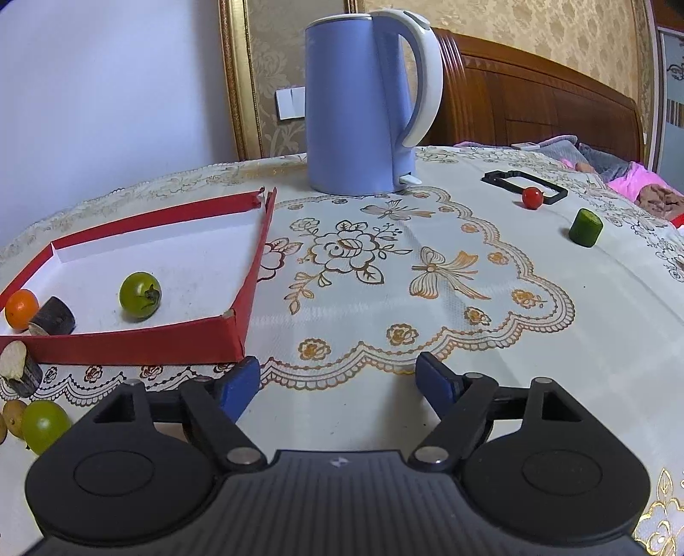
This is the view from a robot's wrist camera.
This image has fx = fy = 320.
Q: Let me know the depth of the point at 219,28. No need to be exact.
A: 59 cm.
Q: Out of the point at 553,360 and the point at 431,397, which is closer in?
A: The point at 431,397.
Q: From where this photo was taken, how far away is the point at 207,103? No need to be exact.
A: 77 cm.
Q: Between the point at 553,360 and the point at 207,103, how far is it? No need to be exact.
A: 98 cm.
